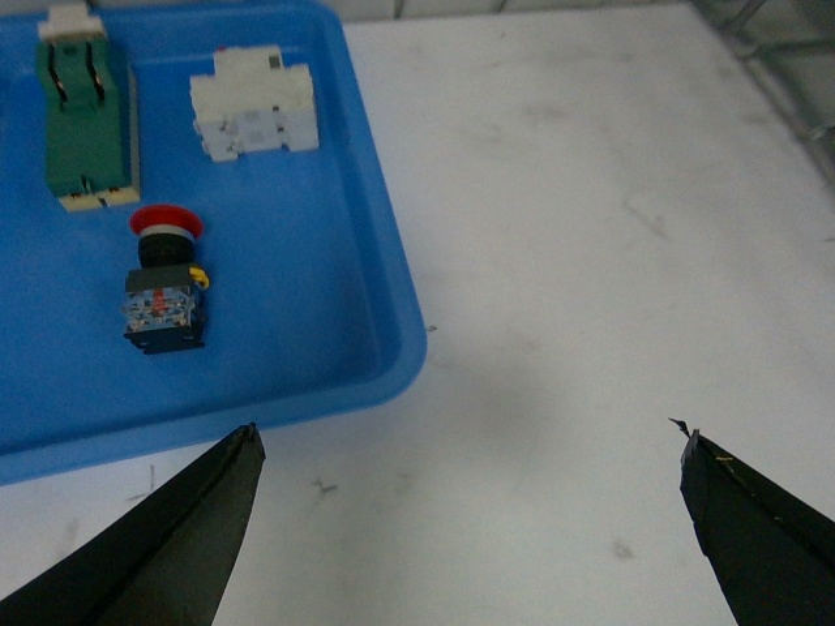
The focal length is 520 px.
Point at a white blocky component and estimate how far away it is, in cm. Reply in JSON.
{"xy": [255, 104], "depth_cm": 32.3}
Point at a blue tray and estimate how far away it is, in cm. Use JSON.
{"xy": [392, 300], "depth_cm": 27.9}
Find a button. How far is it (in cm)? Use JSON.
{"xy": [163, 281], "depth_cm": 26.9}
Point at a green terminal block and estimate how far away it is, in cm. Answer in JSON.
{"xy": [90, 124], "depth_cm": 31.4}
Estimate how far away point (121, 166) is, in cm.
30.6
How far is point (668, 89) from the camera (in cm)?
42.9
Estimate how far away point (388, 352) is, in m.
0.282
